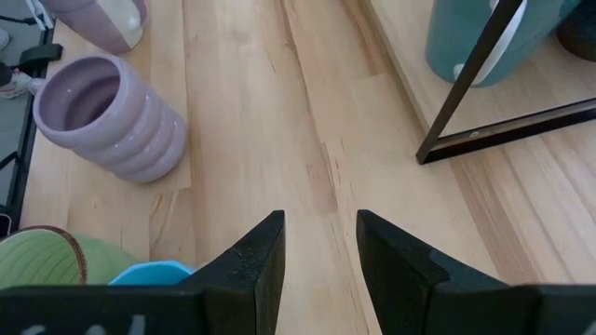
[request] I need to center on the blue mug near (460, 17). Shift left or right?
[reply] The blue mug near (460, 17)? right.
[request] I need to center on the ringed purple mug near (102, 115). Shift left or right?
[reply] The ringed purple mug near (102, 115)? left.
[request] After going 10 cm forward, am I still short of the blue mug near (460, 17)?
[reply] yes
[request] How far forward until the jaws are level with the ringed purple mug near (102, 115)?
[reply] 12.9 cm from the fingertips.
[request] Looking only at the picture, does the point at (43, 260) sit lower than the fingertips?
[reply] Yes.
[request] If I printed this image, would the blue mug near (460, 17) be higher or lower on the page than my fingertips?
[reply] The blue mug near (460, 17) is higher in the image.
